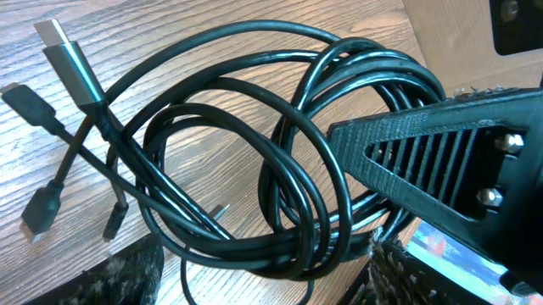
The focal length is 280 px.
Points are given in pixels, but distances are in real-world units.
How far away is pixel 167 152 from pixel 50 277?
14.6 cm

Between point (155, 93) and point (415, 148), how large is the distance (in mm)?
273

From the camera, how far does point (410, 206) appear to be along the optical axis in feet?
0.36

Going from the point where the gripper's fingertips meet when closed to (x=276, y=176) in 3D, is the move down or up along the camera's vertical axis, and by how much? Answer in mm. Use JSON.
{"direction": "up", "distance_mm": 24}

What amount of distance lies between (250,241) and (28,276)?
0.23 metres

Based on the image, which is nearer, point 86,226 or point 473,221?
point 473,221

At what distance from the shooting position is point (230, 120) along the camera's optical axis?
3.98 inches

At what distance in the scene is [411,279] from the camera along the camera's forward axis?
0.07m

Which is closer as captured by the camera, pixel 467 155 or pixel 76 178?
pixel 467 155

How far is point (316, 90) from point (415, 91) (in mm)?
43

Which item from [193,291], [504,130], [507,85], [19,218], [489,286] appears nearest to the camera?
[504,130]

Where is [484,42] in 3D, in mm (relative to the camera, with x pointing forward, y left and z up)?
(598, -464, 241)

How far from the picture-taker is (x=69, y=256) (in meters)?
0.24

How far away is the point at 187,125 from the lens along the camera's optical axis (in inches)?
4.42

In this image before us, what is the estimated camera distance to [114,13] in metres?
0.29

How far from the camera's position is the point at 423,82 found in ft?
0.36

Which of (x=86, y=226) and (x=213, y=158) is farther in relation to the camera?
(x=213, y=158)

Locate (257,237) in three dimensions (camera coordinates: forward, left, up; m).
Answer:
(0.115, 0.006, -0.035)

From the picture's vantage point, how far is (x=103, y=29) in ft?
0.91

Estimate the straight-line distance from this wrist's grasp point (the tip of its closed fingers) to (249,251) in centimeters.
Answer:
2.0

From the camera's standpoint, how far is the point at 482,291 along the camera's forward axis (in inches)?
36.48

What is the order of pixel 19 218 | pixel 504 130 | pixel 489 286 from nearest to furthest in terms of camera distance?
pixel 504 130, pixel 19 218, pixel 489 286

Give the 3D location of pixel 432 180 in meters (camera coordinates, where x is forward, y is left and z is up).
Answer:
(0.109, -0.063, -0.011)

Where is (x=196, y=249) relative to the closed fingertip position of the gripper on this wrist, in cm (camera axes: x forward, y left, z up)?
(2.2, 3.1, -0.7)

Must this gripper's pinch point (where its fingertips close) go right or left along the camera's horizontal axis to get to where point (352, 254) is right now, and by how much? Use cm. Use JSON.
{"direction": "right", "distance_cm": 3.7}

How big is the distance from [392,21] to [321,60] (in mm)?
642

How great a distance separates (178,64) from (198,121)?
24.2 centimetres
